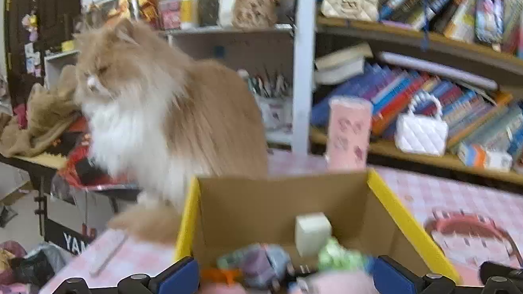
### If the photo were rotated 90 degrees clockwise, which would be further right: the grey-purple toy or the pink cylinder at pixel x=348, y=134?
The pink cylinder.

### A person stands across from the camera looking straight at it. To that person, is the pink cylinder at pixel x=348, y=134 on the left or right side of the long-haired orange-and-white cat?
Left.

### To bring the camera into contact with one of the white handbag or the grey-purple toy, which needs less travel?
The grey-purple toy.

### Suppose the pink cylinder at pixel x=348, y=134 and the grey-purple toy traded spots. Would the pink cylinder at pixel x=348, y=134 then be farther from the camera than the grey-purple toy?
No.

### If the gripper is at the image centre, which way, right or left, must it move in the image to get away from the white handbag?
Left.

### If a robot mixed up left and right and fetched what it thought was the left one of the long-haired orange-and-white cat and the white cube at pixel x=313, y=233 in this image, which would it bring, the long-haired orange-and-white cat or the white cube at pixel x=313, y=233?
The white cube.

